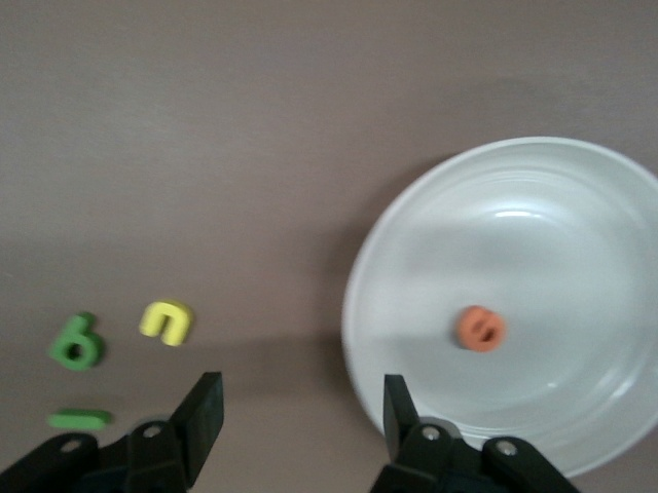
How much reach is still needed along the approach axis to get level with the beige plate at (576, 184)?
6.5 centimeters

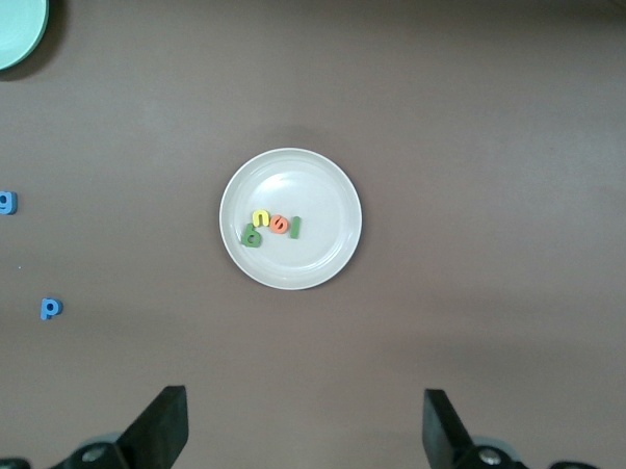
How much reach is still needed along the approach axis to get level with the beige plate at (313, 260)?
43.0 centimeters

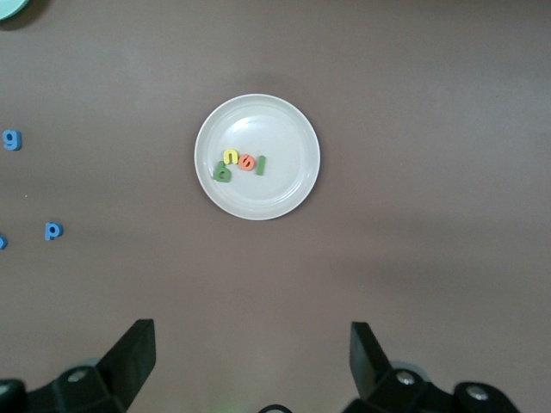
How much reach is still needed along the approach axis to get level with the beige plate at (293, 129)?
38.7 centimeters

